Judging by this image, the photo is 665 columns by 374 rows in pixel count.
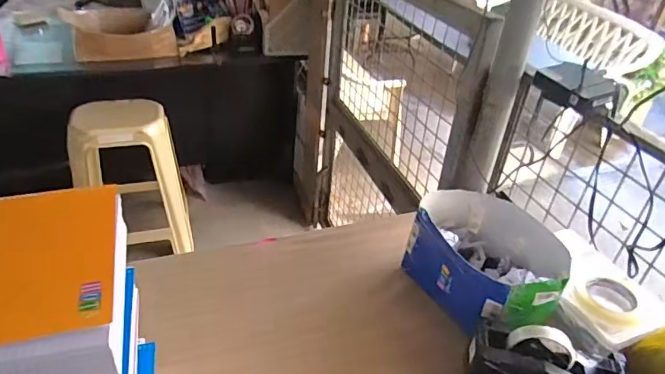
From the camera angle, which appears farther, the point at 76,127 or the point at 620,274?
the point at 76,127

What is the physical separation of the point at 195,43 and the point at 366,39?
925 mm

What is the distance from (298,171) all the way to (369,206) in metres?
1.016

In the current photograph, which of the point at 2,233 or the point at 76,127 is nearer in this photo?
the point at 2,233

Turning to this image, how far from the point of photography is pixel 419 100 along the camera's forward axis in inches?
56.50

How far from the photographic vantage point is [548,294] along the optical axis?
74.0 cm

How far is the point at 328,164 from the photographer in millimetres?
2475

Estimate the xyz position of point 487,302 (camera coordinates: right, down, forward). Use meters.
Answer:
(0.241, 0.179, 0.739)

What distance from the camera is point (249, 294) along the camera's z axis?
904mm

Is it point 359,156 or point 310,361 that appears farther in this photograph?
point 359,156

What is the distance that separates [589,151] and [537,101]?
182 millimetres

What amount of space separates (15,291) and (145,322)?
26.1 cm

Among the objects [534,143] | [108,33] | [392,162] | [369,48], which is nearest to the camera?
[534,143]

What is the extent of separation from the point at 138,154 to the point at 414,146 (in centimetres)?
132.6

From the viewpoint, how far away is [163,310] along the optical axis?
84.6cm

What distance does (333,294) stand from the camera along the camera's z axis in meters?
0.915

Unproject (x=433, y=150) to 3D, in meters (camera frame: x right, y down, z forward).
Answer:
(0.295, -0.107, 1.394)

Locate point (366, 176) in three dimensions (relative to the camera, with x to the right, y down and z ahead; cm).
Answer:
(13.7, -4.5, 194.9)

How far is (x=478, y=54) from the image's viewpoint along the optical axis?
106.7 centimetres

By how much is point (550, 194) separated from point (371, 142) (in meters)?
0.856

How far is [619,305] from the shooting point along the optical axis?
83.8 cm

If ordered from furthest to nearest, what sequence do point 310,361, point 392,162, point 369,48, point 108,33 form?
1. point 108,33
2. point 369,48
3. point 392,162
4. point 310,361

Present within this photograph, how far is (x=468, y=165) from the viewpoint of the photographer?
1190 millimetres
